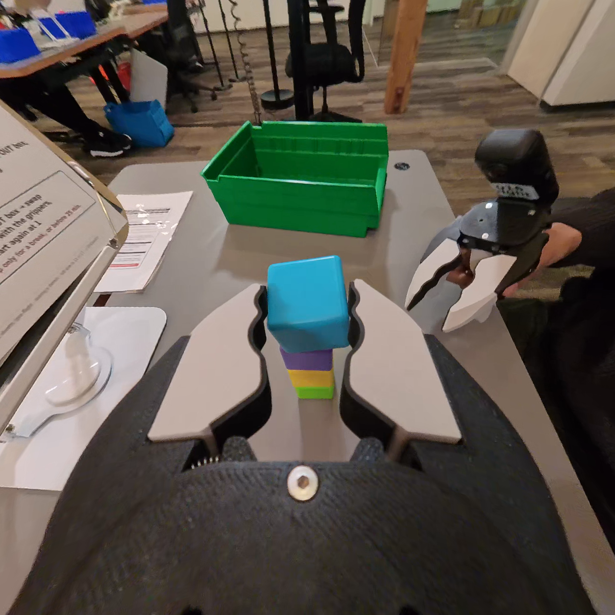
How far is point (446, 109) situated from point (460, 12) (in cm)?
356.8

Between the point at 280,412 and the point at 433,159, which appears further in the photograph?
the point at 433,159

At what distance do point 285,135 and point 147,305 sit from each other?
1.387 ft

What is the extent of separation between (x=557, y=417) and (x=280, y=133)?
0.643m

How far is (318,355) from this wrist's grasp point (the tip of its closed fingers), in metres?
0.076

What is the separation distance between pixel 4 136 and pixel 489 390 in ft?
1.698

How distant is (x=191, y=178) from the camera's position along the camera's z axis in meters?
0.615

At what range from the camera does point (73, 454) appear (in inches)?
11.01

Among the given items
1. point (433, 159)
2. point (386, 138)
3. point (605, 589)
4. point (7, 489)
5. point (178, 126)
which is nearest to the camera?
point (605, 589)

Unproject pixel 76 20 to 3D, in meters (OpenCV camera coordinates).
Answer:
(-1.643, -2.040, 1.837)

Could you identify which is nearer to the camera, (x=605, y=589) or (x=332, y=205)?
(x=605, y=589)

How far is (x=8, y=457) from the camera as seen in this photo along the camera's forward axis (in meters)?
0.282

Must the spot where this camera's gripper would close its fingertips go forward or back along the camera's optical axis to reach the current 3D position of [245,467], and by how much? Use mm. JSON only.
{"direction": "back", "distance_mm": 92}

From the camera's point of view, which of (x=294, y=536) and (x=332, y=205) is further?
(x=332, y=205)

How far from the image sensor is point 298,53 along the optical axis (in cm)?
134.1

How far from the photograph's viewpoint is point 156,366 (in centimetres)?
8.0

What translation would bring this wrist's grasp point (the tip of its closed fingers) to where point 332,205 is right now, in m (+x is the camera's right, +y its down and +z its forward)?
(0.042, -0.151, 0.262)

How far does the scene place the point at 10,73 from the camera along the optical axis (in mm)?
1364

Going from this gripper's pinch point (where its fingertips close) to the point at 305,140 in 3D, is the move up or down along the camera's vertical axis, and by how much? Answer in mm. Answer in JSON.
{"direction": "up", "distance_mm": 330}

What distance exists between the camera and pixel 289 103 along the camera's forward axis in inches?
109.15

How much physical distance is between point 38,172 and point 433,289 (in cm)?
45.7

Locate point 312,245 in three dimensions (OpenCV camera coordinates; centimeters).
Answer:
(0.9, -10.8, 45.2)

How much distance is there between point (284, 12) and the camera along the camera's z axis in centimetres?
472.7

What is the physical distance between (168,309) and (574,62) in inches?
132.77

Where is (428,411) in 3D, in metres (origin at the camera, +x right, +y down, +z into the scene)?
(0.032, 0.027, 0.067)

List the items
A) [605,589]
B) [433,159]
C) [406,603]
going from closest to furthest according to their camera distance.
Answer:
1. [406,603]
2. [605,589]
3. [433,159]

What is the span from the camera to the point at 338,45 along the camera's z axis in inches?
70.20
